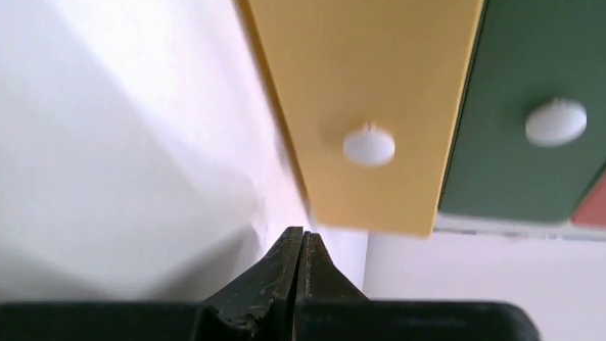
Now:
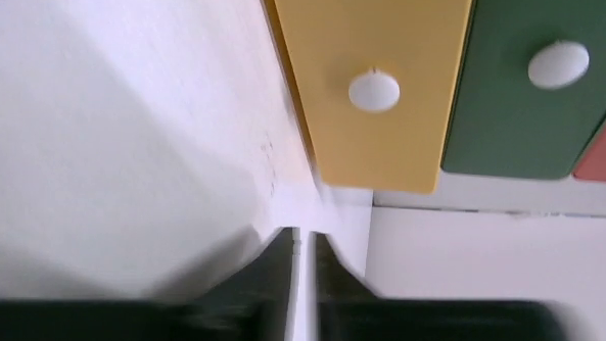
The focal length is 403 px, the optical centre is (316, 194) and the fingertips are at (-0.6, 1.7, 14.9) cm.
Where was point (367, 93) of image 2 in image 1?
[362, 148]
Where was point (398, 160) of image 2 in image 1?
[393, 208]
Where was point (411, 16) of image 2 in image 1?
[406, 76]
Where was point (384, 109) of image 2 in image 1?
[379, 164]
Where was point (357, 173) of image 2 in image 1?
[352, 219]
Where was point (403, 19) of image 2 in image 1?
[398, 79]
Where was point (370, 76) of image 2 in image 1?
[365, 132]
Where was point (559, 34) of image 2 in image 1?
[557, 92]
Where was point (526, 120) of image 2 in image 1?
[524, 172]
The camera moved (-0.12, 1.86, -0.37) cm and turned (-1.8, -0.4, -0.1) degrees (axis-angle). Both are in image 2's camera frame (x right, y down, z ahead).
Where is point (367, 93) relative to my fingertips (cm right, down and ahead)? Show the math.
Match in image 1: (362, 148)
Lens distortion: small
With the camera's turn undone = (362, 148) rotated by (1.8, 0.4, 0.1) degrees = (365, 135)
Shift in y = 135 - 93 = 42 px
Pixels from centre = 135 - 194 = -59 px
Depth = (focal length × move down - pixels from centre × move ahead) / shift = (403 × 1.86 - (-59) × (-0.37)) / 42 = (749.58 - 21.83) / 42 = 727.75 / 42 = 17.3 cm
Right of the camera = (x - centre x) × depth / focal length = (367 - 316) × 17.3 / 403 = 2.2 cm
Down from the camera = (y - centre y) × depth / focal length = (93 - 194) × 17.3 / 403 = -4.3 cm
Offset = (right, down, depth) - fingertips = (2.2, -4.3, 17.3) - (-0.6, 1.7, 14.9) = (2.8, -6.0, 2.4) cm
Between the fingers? no
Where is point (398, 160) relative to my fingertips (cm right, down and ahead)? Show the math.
Match in image 1: (393, 208)
Lens distortion: small
With the camera's turn undone = (393, 208) rotated by (1.8, 0.4, 0.1) degrees = (396, 195)
Shift in y = 195 - 160 = 35 px
Pixels from centre = 195 - 194 = 1 px
Depth = (focal length × move down - pixels from centre × move ahead) / shift = (403 × 1.86 - 1 × (-0.37)) / 35 = (749.58 - (-0.37)) / 35 = 749.95 / 35 = 21.4 cm
Right of the camera = (x - centre x) × depth / focal length = (398 - 316) × 21.4 / 403 = 4.4 cm
Down from the camera = (y - centre y) × depth / focal length = (160 - 194) × 21.4 / 403 = -1.8 cm
Offset = (right, down, depth) - fingertips = (4.4, -1.8, 21.4) - (-0.6, 1.7, 14.9) = (5.0, -3.5, 6.5) cm
Between the fingers? no
